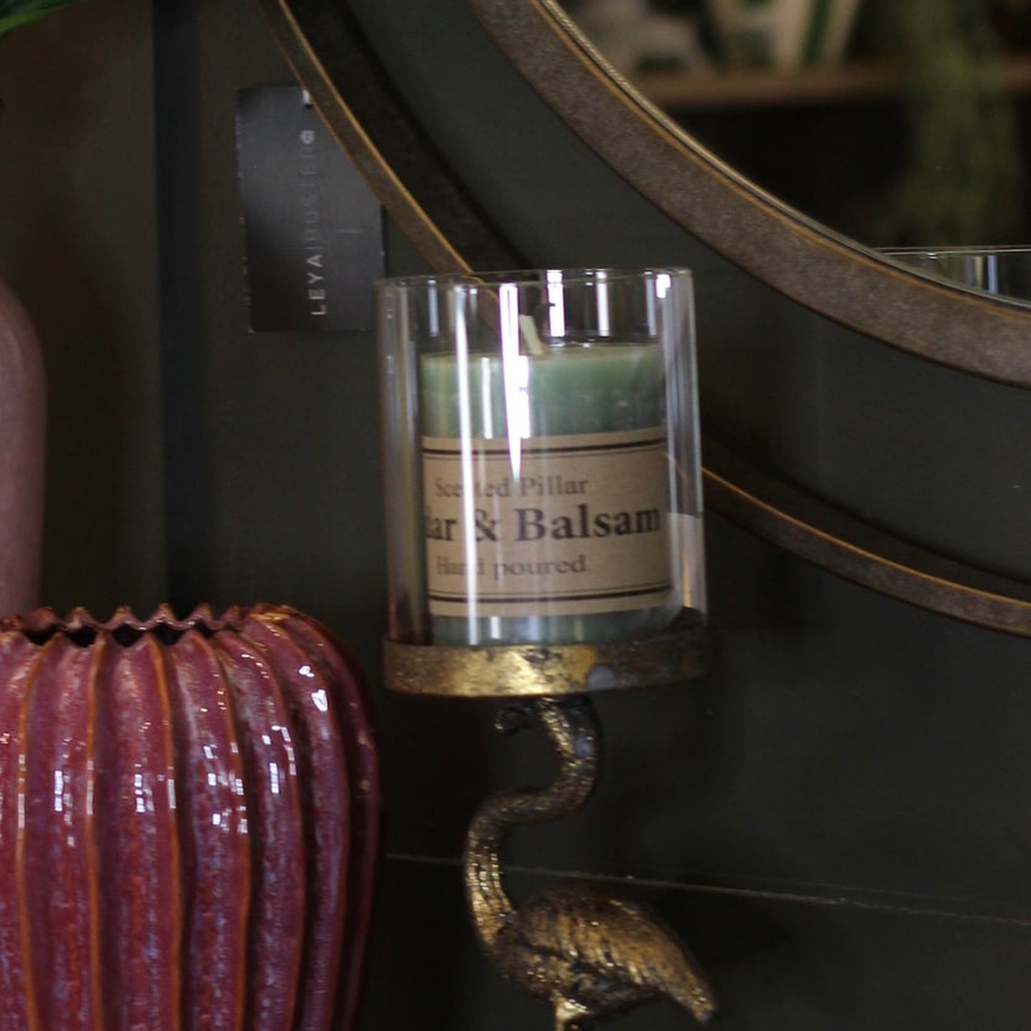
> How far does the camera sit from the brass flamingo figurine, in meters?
1.38
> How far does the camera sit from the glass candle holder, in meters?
1.37
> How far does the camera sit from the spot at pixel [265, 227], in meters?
1.62
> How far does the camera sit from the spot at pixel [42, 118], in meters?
1.70
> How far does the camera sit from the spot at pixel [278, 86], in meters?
1.62
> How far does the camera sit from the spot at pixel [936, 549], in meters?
1.45
